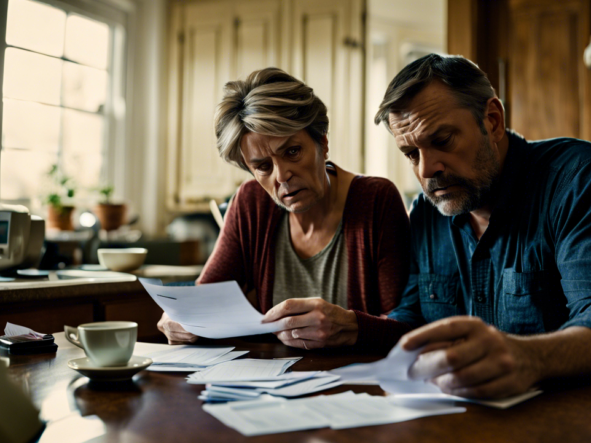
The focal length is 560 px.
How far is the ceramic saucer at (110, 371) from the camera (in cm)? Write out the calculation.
Edge pixels: (67, 364), (152, 363)
Physical size ~ 12.1 cm
Apparent size = sqrt((152 - 67)**2 + (364 - 363)**2) = 85 px
Distance from the camera = focal length * physical size / apparent size = 560 * 12.1 / 85 = 79.7 cm
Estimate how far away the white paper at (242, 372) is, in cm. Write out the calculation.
Edge pixels: (186, 378), (298, 358)
Physical size ~ 17.3 cm
Apparent size = sqrt((298 - 186)**2 + (378 - 358)**2) = 114 px
Distance from the camera = focal length * physical size / apparent size = 560 * 17.3 / 114 = 85.0 cm
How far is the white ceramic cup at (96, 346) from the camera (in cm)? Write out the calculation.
Edge pixels: (65, 336), (137, 336)
Physical size ~ 10.4 cm
Apparent size = 137 - 65 = 72 px
Distance from the camera = focal length * physical size / apparent size = 560 * 10.4 / 72 = 80.9 cm
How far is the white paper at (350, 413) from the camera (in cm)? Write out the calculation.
Edge pixels: (226, 425), (460, 407)
Physical size ~ 26.8 cm
Apparent size = sqrt((460 - 226)**2 + (425 - 407)**2) = 235 px
Distance from the camera = focal length * physical size / apparent size = 560 * 26.8 / 235 = 63.9 cm
